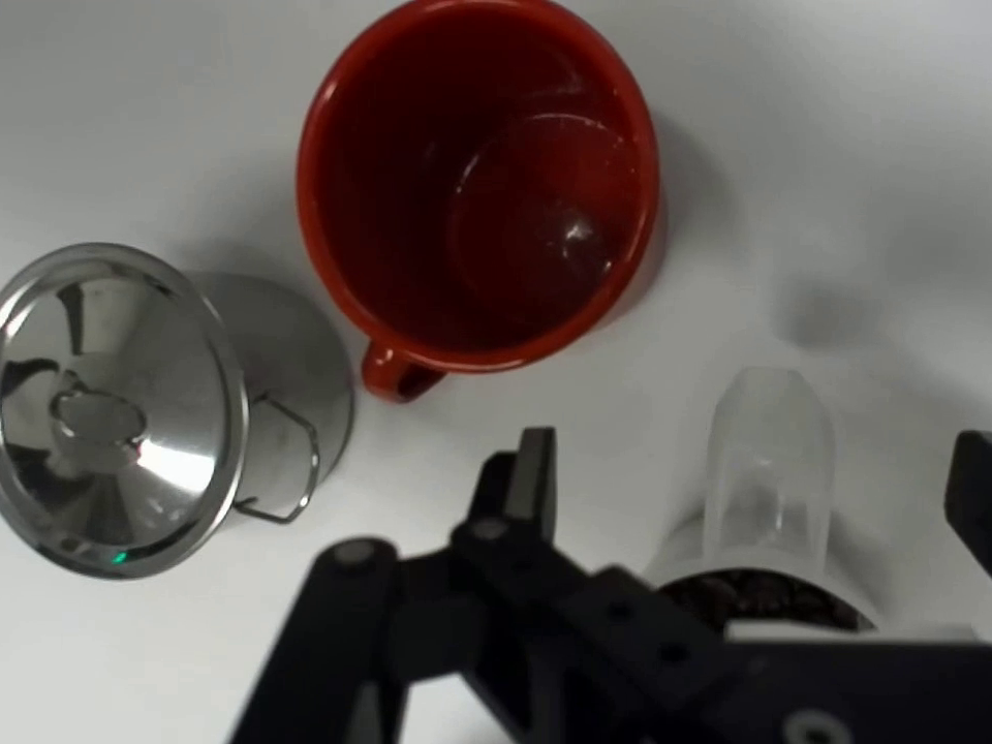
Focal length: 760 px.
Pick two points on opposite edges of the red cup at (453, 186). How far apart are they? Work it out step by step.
Real span ~ 9.3 cm
Edges: (302, 233), (651, 126)
Apparent span = sqrt((651 - 302)**2 + (233 - 126)**2) = 365 px
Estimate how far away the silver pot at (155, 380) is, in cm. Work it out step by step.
Real span ~ 9.2 cm
Edges: (98, 244), (209, 535)
Apparent span = sqrt((209 - 98)**2 + (535 - 244)**2) = 311 px
Distance = focal length * real span / apparent span = 760 * 9.2 / 311 = 22.5 cm
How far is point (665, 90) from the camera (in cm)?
25.4
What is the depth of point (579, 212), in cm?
26.1
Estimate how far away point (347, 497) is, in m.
0.289
